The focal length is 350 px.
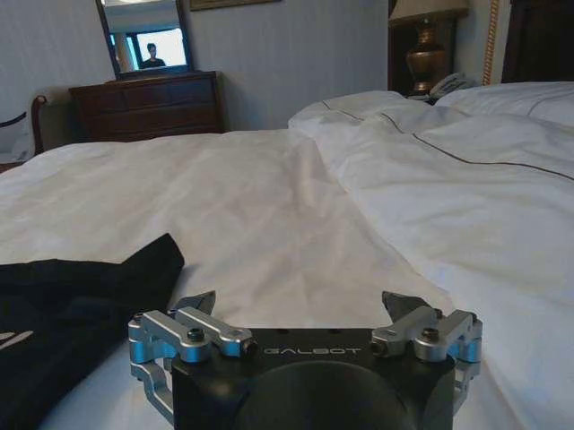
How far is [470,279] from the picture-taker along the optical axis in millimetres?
289

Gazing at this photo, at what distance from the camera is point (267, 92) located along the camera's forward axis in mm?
3291

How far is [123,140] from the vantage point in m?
2.88

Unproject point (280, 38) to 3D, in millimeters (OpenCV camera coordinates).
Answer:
(-25, -1609, 3123)

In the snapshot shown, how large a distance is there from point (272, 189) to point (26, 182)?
0.70m

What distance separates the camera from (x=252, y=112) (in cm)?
334.8

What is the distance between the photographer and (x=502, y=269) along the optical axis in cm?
28.2

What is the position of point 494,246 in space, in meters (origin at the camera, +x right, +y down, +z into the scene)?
(0.187, 0.026, 0.308)

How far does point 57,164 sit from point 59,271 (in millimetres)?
821

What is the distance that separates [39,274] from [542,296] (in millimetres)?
529

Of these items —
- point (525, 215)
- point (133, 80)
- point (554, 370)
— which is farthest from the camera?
point (133, 80)

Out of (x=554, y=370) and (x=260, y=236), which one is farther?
(x=260, y=236)

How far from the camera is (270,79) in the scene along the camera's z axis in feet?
10.65

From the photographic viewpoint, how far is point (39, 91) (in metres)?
2.52

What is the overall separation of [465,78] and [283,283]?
1893 millimetres

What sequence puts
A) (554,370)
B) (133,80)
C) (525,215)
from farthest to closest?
(133,80) > (525,215) > (554,370)

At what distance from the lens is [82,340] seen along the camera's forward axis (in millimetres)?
306

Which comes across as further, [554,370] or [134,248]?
[134,248]

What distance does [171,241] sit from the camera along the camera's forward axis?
455mm

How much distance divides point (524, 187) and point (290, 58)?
3177 millimetres

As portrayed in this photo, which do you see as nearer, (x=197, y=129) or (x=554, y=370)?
(x=554, y=370)

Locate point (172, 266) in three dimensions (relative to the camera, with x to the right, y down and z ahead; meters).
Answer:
(-0.137, 0.061, 0.436)

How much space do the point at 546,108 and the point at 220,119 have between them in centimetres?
232.1
